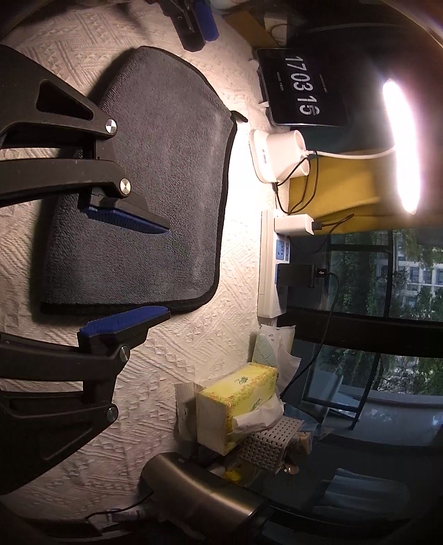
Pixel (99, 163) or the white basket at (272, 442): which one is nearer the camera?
Pixel (99, 163).
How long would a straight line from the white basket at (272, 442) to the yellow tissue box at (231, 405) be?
18.4 cm.
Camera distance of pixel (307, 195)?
36.4 cm.
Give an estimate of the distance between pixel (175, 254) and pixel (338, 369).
280.0 cm.
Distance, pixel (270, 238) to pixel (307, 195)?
12.5 cm.
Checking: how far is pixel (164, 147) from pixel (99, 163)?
15.2 cm.
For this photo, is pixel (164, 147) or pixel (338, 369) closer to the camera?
Pixel (164, 147).
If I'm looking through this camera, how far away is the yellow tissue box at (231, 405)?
19.1 cm.
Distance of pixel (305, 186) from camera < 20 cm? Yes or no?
No.
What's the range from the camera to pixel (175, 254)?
20.3 cm.
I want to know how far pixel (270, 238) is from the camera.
34.1 cm.
